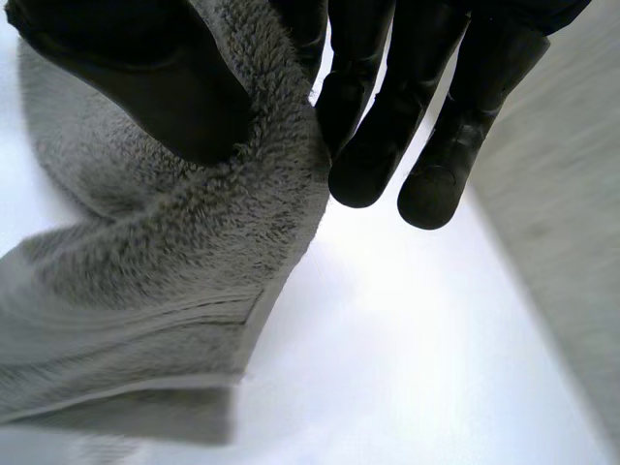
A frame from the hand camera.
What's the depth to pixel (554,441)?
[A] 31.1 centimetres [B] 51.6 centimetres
B
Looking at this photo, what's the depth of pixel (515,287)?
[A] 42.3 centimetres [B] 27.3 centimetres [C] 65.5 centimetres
C
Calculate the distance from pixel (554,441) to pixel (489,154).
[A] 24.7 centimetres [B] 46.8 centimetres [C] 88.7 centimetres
B
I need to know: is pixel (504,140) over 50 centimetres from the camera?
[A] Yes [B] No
A
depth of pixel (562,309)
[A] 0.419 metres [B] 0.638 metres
B
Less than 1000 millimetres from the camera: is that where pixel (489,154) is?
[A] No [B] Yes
B
